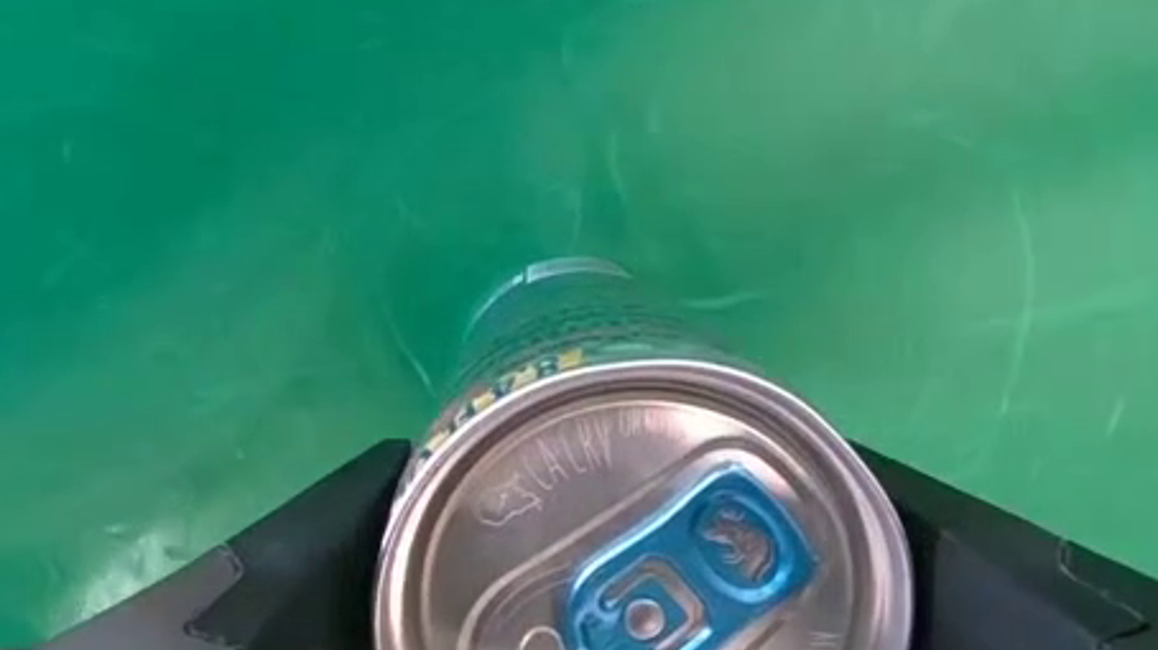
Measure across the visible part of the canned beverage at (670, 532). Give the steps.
True span ≈ 5.0 cm
Edges: (388, 532), (901, 532)
Span in the image = 901 - 388 = 513 px
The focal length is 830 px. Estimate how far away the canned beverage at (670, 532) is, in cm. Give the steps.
Distance = focal length × true span / span in the image = 830 × 5.0 / 513 = 8.1 cm
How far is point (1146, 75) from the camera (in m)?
0.199
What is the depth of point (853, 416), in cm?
21.6
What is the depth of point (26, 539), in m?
0.234
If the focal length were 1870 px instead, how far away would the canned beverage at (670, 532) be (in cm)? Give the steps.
Distance = focal length × true span / span in the image = 1870 × 5.0 / 513 = 18.2 cm
